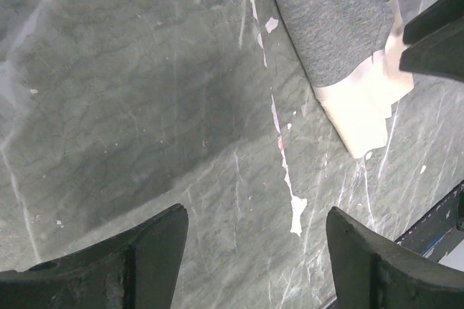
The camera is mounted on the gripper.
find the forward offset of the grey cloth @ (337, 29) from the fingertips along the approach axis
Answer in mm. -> 90 millimeters more.
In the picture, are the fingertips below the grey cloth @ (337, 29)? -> Yes.
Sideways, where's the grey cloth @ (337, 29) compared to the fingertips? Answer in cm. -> About 4.4 centimeters to the right.
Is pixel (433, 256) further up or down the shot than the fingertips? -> Pixel (433, 256) is further down in the shot.
